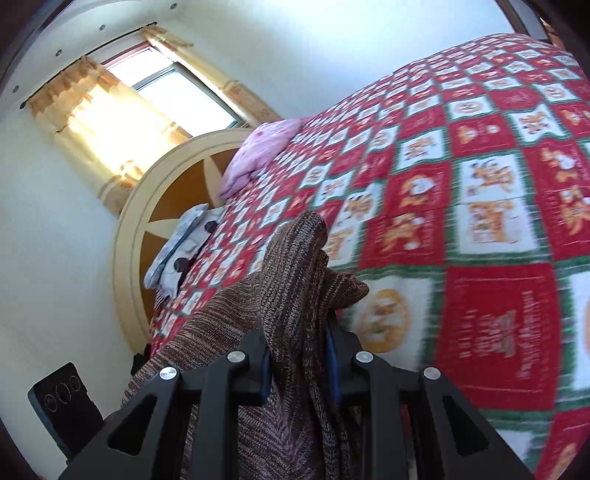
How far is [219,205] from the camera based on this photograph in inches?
55.96

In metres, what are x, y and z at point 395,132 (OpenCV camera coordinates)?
(0.184, -0.229, 0.353)

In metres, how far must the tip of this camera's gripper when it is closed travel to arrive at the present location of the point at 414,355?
0.086

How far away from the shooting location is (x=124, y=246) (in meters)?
1.021

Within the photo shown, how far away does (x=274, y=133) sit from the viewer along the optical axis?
123.8 centimetres

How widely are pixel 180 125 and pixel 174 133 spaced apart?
0.121m

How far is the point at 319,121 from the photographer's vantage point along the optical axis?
41.42 inches

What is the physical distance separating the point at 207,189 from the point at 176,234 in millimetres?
541

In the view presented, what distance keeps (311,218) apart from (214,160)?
5.130 ft

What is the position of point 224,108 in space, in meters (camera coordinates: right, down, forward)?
(-0.639, -1.270, 1.613)

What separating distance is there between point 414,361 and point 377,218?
17.1 cm

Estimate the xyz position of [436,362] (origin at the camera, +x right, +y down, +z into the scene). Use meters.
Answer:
(0.091, 0.070, 0.115)

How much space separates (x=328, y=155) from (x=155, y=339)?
0.856m

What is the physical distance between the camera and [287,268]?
9.9cm

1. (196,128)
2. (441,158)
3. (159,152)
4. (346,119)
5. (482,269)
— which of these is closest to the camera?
(482,269)

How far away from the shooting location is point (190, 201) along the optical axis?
1.303 metres

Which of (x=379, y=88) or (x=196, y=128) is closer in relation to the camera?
(x=379, y=88)

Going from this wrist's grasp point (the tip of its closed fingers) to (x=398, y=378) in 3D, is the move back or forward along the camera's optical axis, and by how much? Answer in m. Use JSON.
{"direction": "back", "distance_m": 0.067}

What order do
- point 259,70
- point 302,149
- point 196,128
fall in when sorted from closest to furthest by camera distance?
point 302,149
point 196,128
point 259,70

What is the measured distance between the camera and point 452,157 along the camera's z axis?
0.687 feet

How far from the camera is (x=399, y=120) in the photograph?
14.57 inches

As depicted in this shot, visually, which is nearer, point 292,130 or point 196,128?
point 292,130

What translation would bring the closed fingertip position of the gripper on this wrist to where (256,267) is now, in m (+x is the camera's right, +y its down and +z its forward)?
(-0.077, -0.012, 0.289)

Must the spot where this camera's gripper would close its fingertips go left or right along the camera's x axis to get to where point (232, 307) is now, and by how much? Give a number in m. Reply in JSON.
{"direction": "left", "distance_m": 0.041}

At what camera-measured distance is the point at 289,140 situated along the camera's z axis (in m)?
1.188

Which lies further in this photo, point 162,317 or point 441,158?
point 162,317

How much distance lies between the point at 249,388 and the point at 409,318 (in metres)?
0.132
